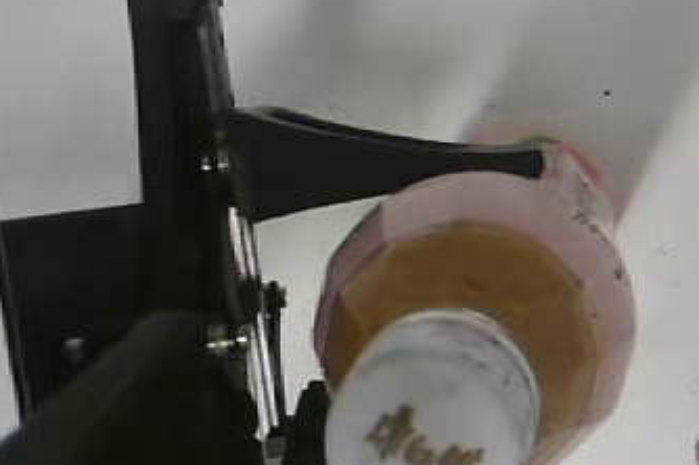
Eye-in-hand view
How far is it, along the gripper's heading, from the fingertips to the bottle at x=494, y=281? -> 0.047m
